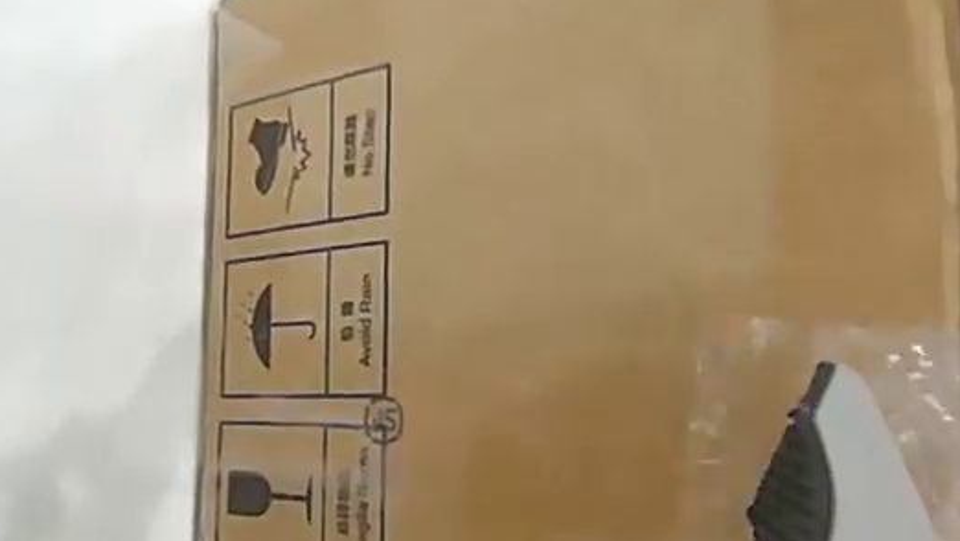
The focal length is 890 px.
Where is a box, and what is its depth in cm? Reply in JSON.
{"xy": [561, 177], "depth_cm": 16.4}
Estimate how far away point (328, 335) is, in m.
0.19
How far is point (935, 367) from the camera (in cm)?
13.3
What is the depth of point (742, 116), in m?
0.15
